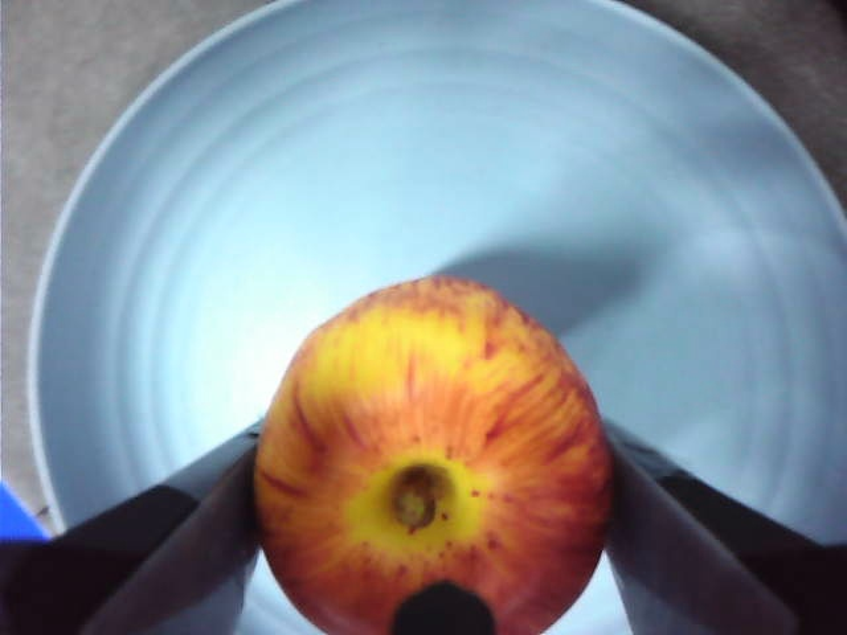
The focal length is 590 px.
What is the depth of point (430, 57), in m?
0.144
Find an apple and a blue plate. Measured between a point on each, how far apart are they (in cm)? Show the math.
Apple: at (433, 449), depth ≈ 9.1 cm
Blue plate: at (551, 151), depth ≈ 15.0 cm
Offset across the image ≈ 6.8 cm
Depth offset = 15.0 - 9.1 = 5.9 cm
Total distance = √(offset across the image² + depth offset²) = √(6.8² + 5.9²) = 9.0 cm
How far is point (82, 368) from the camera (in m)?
0.152
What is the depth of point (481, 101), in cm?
14.8
